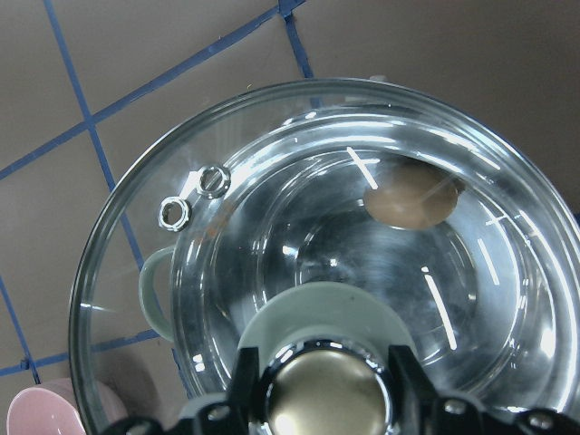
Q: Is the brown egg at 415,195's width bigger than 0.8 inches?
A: yes
